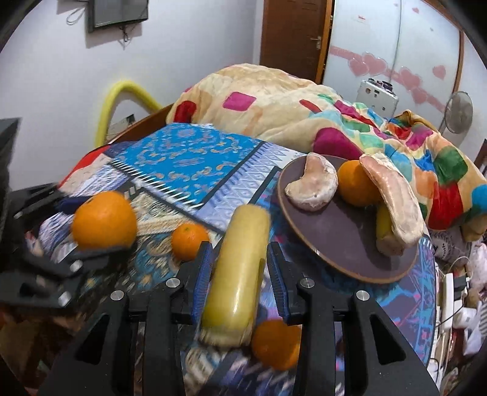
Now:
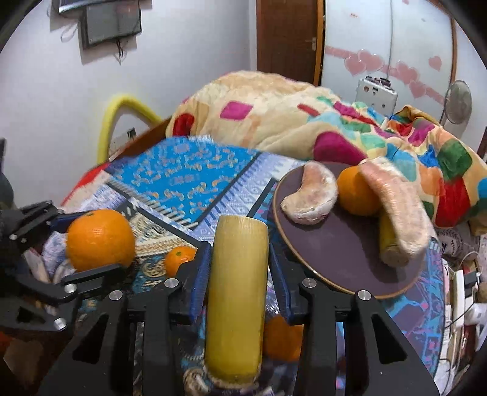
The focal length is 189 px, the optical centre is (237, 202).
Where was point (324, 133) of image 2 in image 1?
[324, 129]
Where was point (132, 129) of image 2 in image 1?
[131, 115]
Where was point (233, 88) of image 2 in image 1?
[237, 80]
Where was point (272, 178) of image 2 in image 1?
[275, 166]
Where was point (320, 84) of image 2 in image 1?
[321, 82]
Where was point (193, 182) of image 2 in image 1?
[198, 164]
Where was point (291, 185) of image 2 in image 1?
[294, 172]
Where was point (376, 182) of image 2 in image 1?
[375, 175]
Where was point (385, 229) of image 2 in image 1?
[382, 219]
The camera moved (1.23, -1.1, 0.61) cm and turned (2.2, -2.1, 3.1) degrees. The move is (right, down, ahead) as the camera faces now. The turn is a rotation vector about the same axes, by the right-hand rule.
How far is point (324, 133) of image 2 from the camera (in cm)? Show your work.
In image 1: (324, 129)
Lens distortion: too large to triangulate
Estimated depth: about 37.4 cm
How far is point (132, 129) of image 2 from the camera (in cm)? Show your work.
In image 1: (131, 115)
Lens distortion: too large to triangulate
Estimated depth: about 111.3 cm
